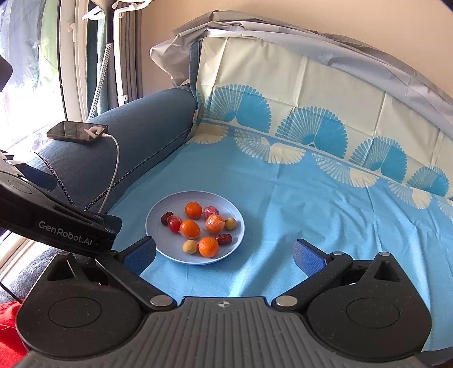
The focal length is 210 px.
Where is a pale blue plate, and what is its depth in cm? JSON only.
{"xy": [169, 243], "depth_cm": 39.0}
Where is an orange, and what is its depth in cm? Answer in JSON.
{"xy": [208, 245], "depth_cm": 36.9}
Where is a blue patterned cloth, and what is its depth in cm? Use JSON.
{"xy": [316, 198], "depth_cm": 54.7}
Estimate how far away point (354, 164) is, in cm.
70.0
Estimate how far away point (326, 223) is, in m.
0.473
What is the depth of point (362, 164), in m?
0.688
